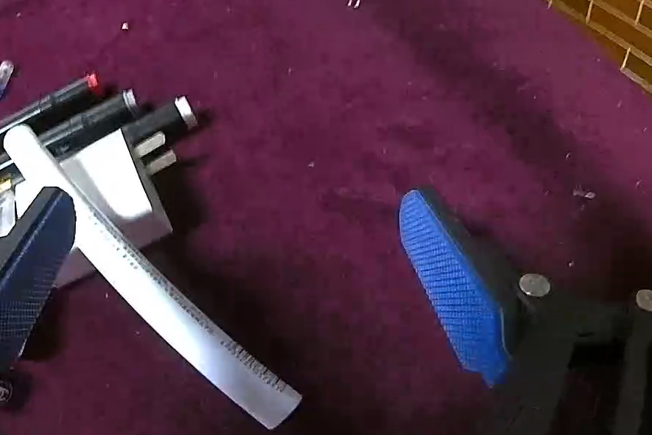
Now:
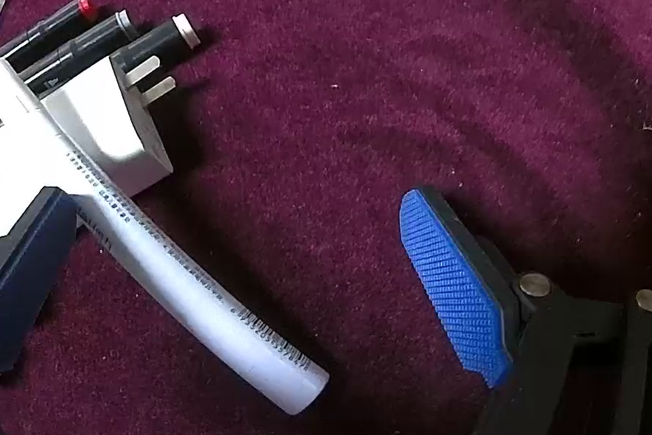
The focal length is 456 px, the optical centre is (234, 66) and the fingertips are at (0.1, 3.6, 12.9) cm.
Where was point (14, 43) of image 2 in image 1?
[26, 111]
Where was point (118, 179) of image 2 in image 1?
[125, 232]
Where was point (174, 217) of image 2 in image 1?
[172, 266]
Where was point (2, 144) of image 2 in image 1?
[19, 196]
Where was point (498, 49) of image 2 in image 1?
[451, 133]
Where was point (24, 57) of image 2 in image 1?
[35, 123]
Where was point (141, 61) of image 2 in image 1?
[147, 137]
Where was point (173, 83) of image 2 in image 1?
[174, 157]
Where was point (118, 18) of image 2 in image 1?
[125, 97]
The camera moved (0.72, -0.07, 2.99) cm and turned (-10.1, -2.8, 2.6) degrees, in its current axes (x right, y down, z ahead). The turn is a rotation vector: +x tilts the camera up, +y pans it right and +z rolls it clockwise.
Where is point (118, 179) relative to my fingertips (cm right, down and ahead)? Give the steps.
In image 1: (125, 232)
Lens distortion: noticeable, but triangulation still works here
Corrected for the turn = (125, 232) rotated by (10.1, 2.8, -2.6) degrees = (158, 148)
Parallax in x = 158 − 118 = 40 px
Pixels from centre = 158 − 234 = -76 px
Depth = (focal length × move right − pixels from centre × move ahead) ÷ parallax = (456 × 0.72 − (-76) × 2.99) ÷ 40 = (328.32 − (-227.24)) ÷ 40 = 555.56 ÷ 40 = 13.9 cm
Right of the camera ≈ -3.7 cm
Down from the camera ≈ 3.6 cm
Offset = (right, down, depth) − fingertips = (-3.7, 3.6, 13.9) − (0.1, 3.6, 12.9) = (-3.8, 0.0, 1.0) cm
If I closed now, would that point be between the fingertips? maybe
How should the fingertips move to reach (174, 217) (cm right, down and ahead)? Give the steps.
In image 1: (172, 266)
Lens distortion: too large to triangulate
Estimated depth ≈ 14.2 cm
Right of the camera ≈ -2.0 cm
Down from the camera ≈ 4.9 cm
Offset = (right, down, depth) − fingertips = (-2.0, 4.9, 14.2) − (0.1, 3.6, 12.9) = (-2.1, 1.3, 1.3) cm
If I closed now, would that point be between the fingertips? maybe
